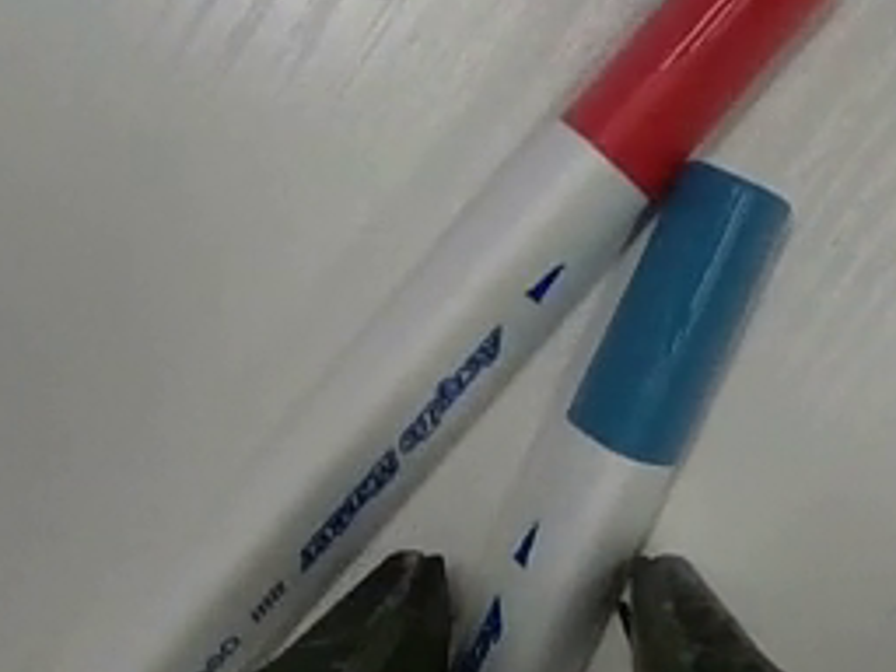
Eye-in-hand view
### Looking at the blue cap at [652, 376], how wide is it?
0.012 meters

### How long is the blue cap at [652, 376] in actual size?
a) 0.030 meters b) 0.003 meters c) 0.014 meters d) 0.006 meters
a)

